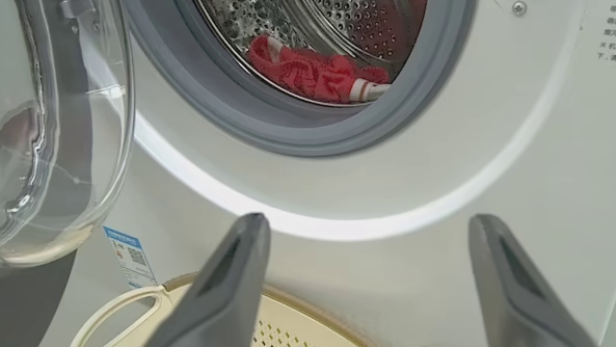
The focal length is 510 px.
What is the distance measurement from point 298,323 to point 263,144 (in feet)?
0.587

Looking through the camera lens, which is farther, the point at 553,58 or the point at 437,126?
the point at 437,126

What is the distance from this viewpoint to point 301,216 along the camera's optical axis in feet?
1.508

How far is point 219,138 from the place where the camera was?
0.466m

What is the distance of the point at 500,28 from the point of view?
29.5 centimetres

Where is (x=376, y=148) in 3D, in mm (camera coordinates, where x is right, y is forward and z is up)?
(52, 387, 19)

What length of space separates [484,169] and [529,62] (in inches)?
3.13

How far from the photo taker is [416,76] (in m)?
0.333

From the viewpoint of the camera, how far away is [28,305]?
0.338m

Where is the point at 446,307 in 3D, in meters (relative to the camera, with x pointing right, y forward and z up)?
(0.113, 0.412, -0.110)

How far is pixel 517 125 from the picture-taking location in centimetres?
31.7

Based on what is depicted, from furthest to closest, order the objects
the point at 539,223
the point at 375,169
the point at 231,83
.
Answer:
the point at 231,83 → the point at 375,169 → the point at 539,223

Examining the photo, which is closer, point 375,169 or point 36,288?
point 36,288

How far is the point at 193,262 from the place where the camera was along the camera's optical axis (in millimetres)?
561

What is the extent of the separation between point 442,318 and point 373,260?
0.247ft

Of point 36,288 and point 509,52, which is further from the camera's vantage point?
point 36,288

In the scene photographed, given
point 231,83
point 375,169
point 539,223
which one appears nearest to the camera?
point 539,223

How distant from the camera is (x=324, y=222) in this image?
17.58 inches

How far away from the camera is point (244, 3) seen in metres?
0.655

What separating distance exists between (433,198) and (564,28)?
15.2 cm

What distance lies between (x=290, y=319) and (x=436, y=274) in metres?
0.167

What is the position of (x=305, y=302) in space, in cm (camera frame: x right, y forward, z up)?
(-0.2, 48.6, -12.3)

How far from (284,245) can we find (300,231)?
0.093 feet
